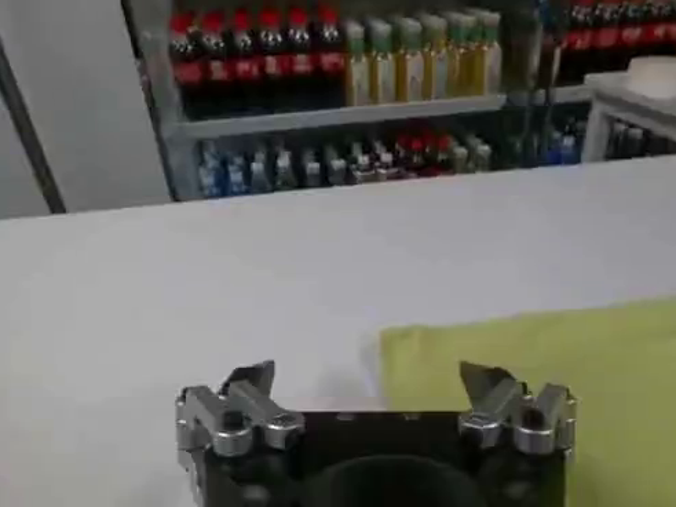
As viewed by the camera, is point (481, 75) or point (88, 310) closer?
point (88, 310)

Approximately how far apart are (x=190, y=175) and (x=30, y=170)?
37.66 inches

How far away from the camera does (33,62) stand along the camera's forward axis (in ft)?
5.282

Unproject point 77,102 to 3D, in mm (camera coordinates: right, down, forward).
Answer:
(-962, -558, 1685)

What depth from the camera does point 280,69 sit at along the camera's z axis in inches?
45.68

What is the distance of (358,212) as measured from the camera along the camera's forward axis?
49.9cm

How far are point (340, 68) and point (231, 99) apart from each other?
298mm

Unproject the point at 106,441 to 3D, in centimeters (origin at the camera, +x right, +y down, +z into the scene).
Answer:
(-13.3, 10.8, 25.9)

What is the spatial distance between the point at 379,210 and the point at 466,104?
0.869 meters

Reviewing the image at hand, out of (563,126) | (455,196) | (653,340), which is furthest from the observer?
(563,126)

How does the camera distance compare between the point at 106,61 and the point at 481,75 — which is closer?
the point at 481,75

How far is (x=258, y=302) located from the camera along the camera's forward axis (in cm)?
36.7

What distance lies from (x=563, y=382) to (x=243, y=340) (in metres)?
0.213

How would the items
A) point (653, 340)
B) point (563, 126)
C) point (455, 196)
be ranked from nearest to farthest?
1. point (653, 340)
2. point (455, 196)
3. point (563, 126)

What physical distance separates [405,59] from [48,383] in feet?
3.724

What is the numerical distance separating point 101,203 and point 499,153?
61.13 inches

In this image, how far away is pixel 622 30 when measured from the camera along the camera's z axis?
4.056ft

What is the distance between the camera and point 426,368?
0.289 m

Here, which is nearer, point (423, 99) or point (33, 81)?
point (423, 99)

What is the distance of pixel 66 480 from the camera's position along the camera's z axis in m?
0.239

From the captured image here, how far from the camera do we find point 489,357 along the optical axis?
11.60 inches

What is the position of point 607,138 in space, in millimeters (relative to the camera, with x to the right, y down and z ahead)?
(686, -292, 1145)

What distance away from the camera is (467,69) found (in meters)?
1.231
